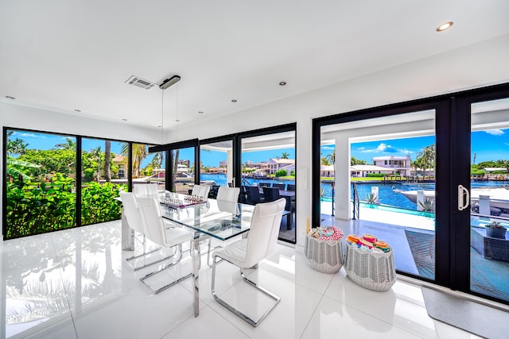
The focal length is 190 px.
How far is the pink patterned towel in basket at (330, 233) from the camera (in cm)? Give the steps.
Edge pixels: (320, 233), (343, 233)
True size ≈ 30.3 cm
Size in the image = 343 − 320 = 23 px
Depth = focal length × true size / size in the image = 190 × 30.3 / 23 = 250.3 cm
